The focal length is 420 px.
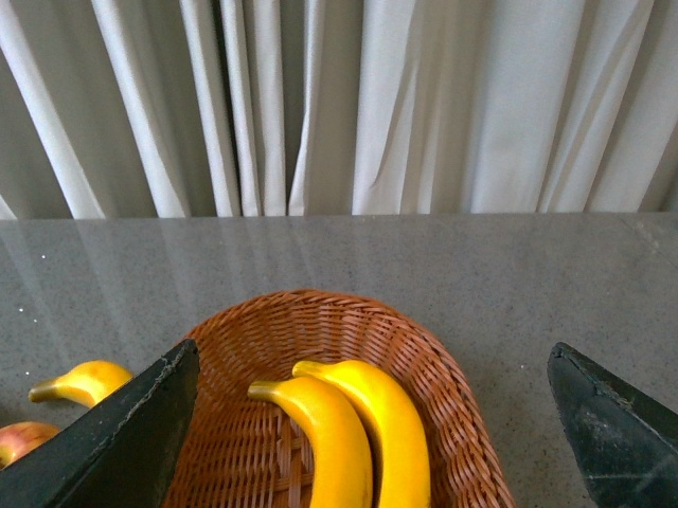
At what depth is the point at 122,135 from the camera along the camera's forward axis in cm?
63.4

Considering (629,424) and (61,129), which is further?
(61,129)

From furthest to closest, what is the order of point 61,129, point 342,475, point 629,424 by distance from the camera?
point 61,129 → point 342,475 → point 629,424

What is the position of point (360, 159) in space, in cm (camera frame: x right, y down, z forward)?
(3.1, -14.2, 60.0)

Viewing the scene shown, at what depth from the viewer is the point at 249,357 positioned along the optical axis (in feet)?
1.235

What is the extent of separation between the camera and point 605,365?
0.399m

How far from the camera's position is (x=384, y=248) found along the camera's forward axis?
582 mm

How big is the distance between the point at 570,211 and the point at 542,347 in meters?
0.327

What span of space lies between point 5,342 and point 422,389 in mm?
427

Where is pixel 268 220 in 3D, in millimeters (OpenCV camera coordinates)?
(-109, -59, 656)

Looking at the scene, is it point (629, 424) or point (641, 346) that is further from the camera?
point (641, 346)

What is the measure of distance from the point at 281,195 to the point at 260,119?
0.117 m

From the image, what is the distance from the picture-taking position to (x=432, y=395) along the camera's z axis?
31.9cm

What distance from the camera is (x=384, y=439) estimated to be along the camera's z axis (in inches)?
11.16

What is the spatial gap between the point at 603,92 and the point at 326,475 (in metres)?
0.560

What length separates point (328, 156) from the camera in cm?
62.0

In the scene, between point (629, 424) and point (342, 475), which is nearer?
point (629, 424)

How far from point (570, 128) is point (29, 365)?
696 millimetres

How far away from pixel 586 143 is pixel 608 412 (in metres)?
0.607

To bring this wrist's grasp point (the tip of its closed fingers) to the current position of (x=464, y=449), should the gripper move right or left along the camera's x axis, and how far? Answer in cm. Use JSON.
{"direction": "right", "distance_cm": 7.3}

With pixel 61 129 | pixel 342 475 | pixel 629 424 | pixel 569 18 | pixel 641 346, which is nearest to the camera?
pixel 629 424

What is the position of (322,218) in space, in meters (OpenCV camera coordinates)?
(-0.026, -0.063, 0.657)

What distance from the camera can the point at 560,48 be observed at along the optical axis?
1.626 feet

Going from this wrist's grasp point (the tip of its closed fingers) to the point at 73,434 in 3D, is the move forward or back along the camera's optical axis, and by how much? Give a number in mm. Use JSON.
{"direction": "back", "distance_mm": 34}

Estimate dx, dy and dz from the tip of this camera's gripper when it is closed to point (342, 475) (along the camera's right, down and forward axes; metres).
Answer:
(-0.006, 0.109, 0.154)

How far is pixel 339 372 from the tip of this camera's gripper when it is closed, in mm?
245

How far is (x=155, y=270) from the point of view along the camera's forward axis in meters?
0.545
